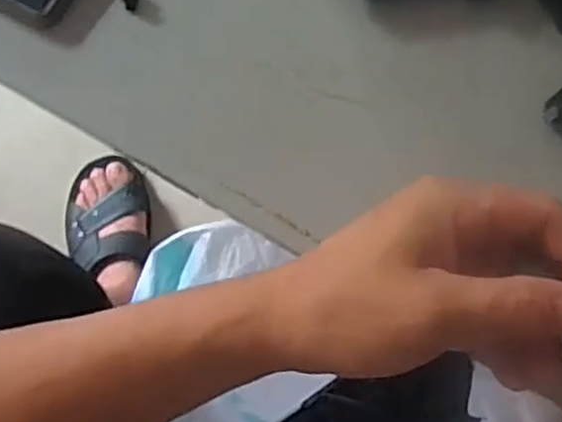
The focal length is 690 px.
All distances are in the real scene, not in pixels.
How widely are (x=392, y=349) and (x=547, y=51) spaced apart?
0.662 ft

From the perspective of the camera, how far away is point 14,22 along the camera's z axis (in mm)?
367

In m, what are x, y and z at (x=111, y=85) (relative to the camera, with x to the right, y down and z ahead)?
(-0.088, -0.067, 0.370)

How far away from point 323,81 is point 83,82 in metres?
0.126

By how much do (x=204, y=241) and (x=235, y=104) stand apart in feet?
0.536

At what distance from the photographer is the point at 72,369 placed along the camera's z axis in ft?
0.969

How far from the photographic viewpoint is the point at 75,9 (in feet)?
1.224

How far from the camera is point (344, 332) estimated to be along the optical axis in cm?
27.1

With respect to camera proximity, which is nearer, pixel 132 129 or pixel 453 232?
pixel 453 232

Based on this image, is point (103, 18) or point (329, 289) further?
point (103, 18)

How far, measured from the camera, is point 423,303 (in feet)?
0.846

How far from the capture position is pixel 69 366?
296 mm

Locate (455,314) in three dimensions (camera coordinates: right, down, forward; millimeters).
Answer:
(66, 38, 259)

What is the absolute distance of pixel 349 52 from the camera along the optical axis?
375 millimetres

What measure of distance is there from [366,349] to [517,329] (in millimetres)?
58

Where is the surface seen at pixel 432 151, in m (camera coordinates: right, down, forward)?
(0.083, -0.033, 0.368)

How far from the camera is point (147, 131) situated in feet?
1.206

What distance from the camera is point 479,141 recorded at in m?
0.367

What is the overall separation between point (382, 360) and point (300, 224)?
10.5 centimetres

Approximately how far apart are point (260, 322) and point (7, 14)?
217mm
